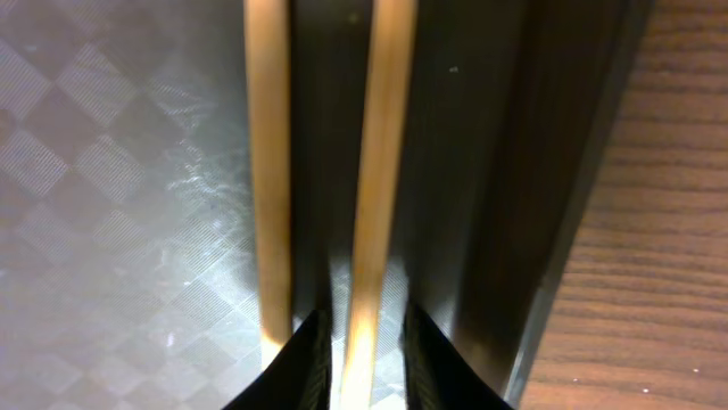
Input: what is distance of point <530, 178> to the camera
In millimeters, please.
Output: Looks like 78 millimeters.
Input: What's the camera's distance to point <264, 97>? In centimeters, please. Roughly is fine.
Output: The camera is 7 centimeters from point <264, 97>.
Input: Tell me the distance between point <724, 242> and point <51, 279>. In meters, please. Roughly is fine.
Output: Roughly 0.17 meters.
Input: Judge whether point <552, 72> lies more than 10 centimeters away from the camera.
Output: no
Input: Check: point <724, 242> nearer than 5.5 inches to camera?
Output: yes
